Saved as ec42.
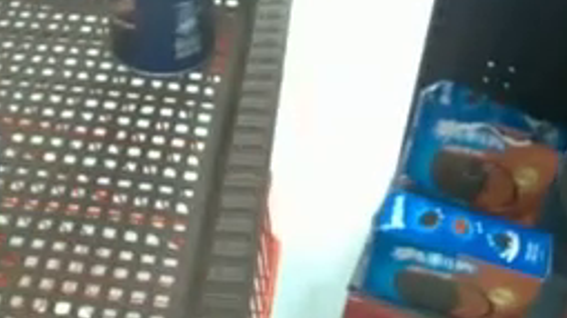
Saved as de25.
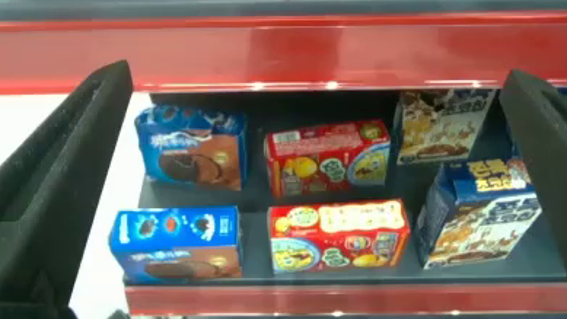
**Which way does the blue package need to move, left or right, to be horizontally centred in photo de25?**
right

